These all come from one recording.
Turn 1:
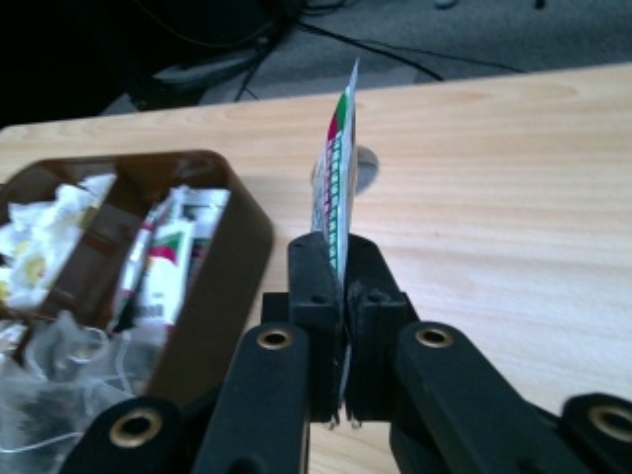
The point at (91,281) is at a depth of 304 millimeters.
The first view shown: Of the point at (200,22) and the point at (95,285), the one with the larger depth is the point at (200,22).
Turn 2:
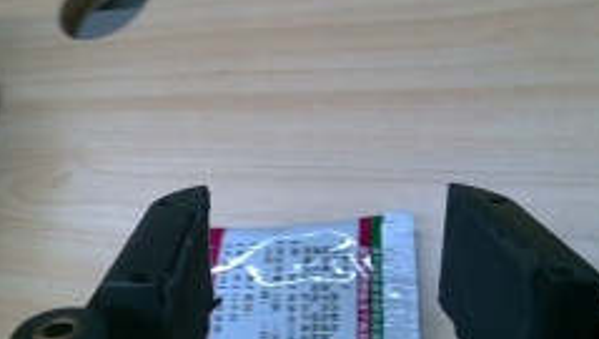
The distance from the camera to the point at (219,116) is 211 millimeters.
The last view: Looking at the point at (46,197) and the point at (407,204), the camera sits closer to the point at (407,204).
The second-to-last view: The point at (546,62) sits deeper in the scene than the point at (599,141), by 866 millimeters.
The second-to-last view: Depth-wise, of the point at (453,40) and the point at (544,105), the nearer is the point at (544,105).
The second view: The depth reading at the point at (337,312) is 156 millimeters.
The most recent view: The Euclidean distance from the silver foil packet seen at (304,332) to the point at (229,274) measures 31 millimeters.
